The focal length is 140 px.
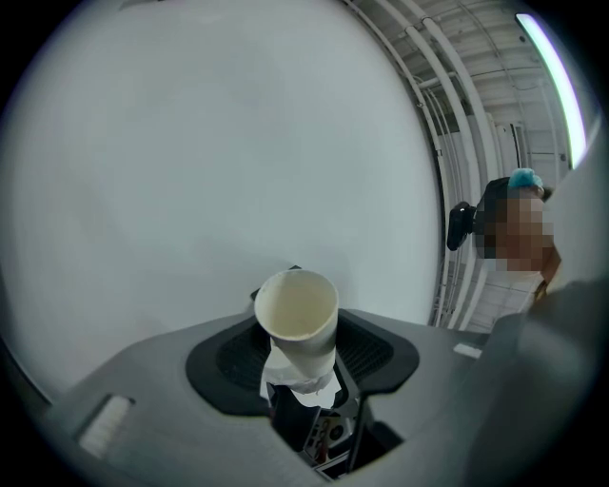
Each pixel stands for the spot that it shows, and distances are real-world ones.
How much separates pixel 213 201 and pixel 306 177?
0.181 m

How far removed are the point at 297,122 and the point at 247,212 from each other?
0.222 metres

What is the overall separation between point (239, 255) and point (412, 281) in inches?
36.85

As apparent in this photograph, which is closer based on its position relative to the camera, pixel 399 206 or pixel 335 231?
pixel 335 231

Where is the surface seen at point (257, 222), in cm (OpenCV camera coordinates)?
(-7.9, -3.5, 23.5)

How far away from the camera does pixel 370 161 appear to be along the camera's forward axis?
1.304ft

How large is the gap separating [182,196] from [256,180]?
120mm

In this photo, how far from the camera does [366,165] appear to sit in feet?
1.269

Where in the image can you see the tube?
(297, 320)

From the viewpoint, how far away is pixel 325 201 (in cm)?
31.1

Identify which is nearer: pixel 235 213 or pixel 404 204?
pixel 235 213

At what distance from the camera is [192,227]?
0.183m

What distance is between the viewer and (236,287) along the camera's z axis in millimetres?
227

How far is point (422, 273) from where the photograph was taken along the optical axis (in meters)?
0.865

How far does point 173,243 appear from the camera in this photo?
170 mm

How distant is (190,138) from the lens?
0.159 meters

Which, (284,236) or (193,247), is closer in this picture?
(193,247)

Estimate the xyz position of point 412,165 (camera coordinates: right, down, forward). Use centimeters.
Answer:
(60.3, -43.3, 63.1)
